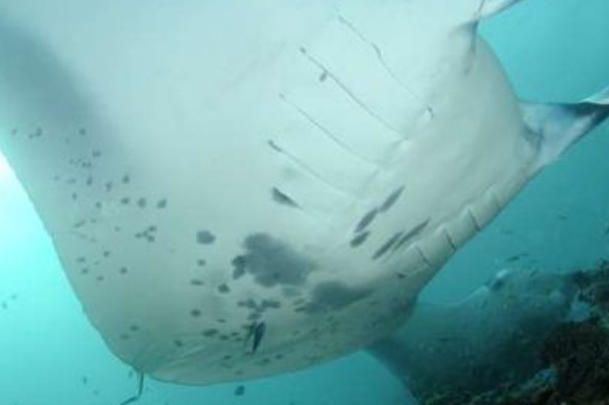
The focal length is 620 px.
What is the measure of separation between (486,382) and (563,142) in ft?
10.4

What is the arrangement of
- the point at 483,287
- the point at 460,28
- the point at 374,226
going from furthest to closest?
the point at 483,287 → the point at 374,226 → the point at 460,28

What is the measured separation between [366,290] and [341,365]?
3223 centimetres

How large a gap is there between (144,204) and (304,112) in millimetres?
938

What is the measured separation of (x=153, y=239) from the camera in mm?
3134

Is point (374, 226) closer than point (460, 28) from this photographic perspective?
No

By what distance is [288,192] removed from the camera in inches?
115

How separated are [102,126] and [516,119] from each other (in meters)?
1.95

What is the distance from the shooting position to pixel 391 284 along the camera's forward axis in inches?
150

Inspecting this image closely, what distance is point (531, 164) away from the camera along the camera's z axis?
323cm

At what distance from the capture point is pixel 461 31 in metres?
2.49

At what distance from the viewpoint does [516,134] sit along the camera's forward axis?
311 centimetres

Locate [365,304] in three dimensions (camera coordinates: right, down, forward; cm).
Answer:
(37, 62, 391)

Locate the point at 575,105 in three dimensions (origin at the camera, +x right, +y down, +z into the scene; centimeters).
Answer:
(131, -48, 318)

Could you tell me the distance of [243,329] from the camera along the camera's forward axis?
372cm

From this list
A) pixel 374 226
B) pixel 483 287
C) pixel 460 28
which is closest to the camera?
pixel 460 28

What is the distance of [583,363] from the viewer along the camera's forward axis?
9.62 feet

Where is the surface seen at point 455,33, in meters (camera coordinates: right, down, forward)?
(0.58, -0.66, 2.48)

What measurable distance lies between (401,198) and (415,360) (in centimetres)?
426

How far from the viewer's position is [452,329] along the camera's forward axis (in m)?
7.03

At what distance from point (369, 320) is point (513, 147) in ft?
5.24

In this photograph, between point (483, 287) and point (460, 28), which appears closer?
point (460, 28)
